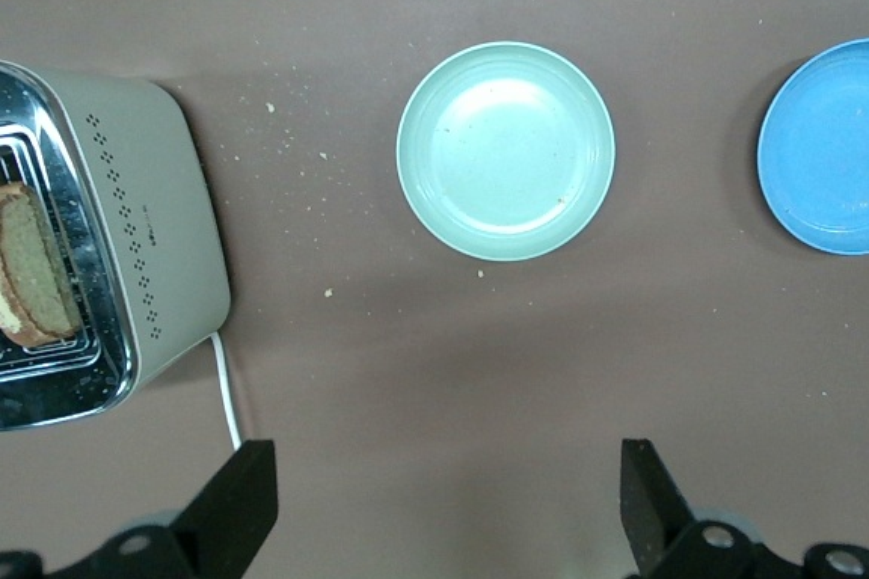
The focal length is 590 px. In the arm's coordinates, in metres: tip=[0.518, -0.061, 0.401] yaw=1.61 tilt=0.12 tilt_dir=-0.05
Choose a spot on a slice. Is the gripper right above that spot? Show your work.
Slice: pixel (38, 308)
Where the gripper would land: (481, 210)
Offset right in the image ≈ -0.277 m
Offset up in the image ≈ -0.023 m
Image right, in the arm's axes = (cos(yaw), sin(yaw)) = (cos(1.61), sin(1.61)) = (-0.039, 0.999)
Image up, in the arm's axes = (-sin(yaw), cos(yaw)) = (-0.999, -0.039)
Move = offset right × image right + offset up × image up = -0.277 × (-0.039, 0.999) + (-0.023) × (-0.999, -0.039) = (0.034, -0.276) m
Goal = tip + move = (0.518, -0.061) + (0.034, -0.276) = (0.552, -0.337) m
Length of the move = √(0.034² + (-0.276)²) = 0.278 m
Lined up (within 0.02 m)? 0.278 ≥ 0.02, so no
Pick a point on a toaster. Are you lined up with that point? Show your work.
Toaster: pixel (101, 145)
Where the gripper would land: (481, 210)
Offset right in the image ≈ -0.258 m
Offset up in the image ≈ 0.075 m
Image right, in the arm's axes = (cos(yaw), sin(yaw)) = (cos(1.61), sin(1.61)) = (-0.039, 0.999)
Image up, in the arm's axes = (-sin(yaw), cos(yaw)) = (-0.999, -0.039)
Move = offset right × image right + offset up × image up = -0.258 × (-0.039, 0.999) + 0.075 × (-0.999, -0.039) = (-0.065, -0.261) m
Goal = tip + move = (0.518, -0.061) + (-0.065, -0.261) = (0.453, -0.322) m
Length of the move = √((-0.065)² + (-0.261)²) = 0.269 m
Lined up (within 0.02 m)? 0.269 ≥ 0.02, so no
